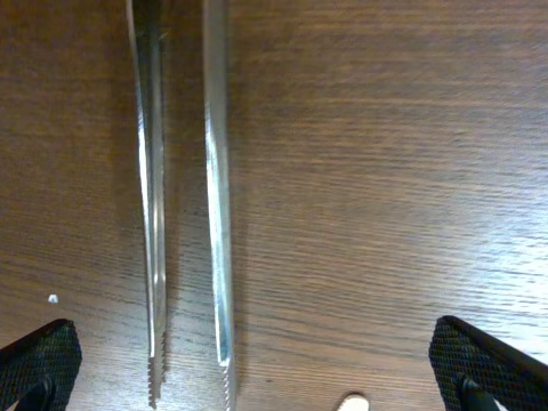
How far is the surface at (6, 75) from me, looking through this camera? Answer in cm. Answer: It's about 12.4 cm away.
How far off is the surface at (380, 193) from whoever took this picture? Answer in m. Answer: 0.135 m from the camera.
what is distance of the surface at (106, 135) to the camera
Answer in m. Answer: The surface at (106, 135) sits about 0.133 m away.
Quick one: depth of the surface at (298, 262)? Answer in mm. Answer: I'd say 153 mm.
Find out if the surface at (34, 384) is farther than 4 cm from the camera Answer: Yep.
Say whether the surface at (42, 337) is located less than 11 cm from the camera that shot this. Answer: Yep.
